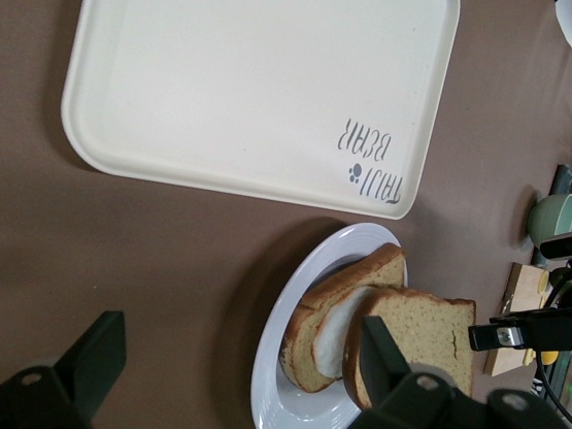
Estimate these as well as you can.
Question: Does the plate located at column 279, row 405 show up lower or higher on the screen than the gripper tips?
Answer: lower

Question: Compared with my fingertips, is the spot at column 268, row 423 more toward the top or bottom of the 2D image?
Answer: bottom

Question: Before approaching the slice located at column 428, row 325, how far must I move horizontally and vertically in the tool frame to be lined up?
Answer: 0.158 m to the right and 0.084 m down

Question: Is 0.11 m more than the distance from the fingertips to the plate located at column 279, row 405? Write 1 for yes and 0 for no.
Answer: 0

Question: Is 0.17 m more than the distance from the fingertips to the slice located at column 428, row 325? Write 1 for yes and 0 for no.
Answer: 0

